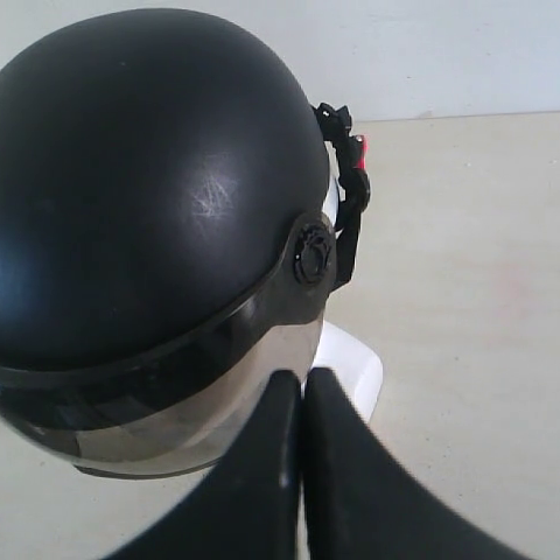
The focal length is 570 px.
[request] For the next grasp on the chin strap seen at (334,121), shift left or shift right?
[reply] right
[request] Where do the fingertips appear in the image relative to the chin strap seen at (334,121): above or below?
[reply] below
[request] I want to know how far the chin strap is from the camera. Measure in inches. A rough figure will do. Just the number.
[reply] 16
